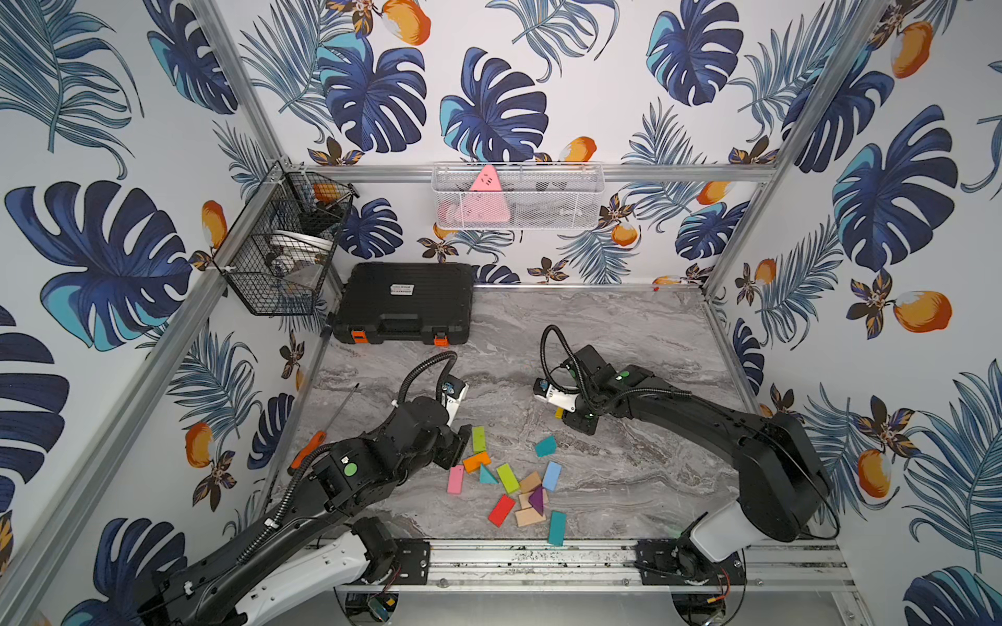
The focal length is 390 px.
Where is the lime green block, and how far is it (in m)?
(505, 471), 0.871 m
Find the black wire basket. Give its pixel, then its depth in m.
(273, 259), 0.856 m
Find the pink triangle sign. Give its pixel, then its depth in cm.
(485, 201), 92.3 cm
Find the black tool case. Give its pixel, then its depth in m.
(431, 304), 1.153 m
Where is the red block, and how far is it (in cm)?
(498, 515), 82.5 cm
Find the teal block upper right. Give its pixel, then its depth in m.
(548, 446), 0.919 m
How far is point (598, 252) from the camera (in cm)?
118.3
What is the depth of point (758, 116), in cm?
86.8
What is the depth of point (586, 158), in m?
0.94
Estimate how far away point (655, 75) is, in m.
0.80
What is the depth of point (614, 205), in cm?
105.0
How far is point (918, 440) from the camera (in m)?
0.63
